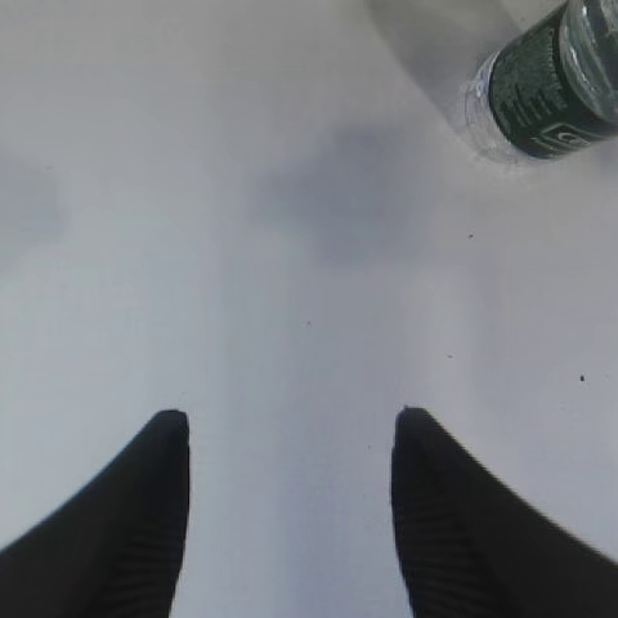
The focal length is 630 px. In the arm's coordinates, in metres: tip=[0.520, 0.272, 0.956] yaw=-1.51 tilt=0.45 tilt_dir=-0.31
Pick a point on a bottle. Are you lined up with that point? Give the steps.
Bottle: at (603, 71)
Where the gripper would land: (219, 373)
Error right in the image ≈ 0.126 m
Error up in the image ≈ 0.116 m
Image right, in the arm's axes = (cos(yaw), sin(yaw)) = (cos(-1.51), sin(-1.51)) = (0.061, -0.998)
Image up, in the arm's axes = (-sin(yaw), cos(yaw)) = (0.998, 0.061)
Move = error right × image right + error up × image up = 0.126 × (0.061, -0.998) + 0.116 × (0.998, 0.061) = (0.123, -0.119) m
Target = tip + move = (0.520, 0.272) + (0.123, -0.119) = (0.643, 0.153) m
Distance to move = √(0.123² + (-0.119)²) = 0.171 m
Lined up (within 0.02 m)? 0.171 ≥ 0.02, so no
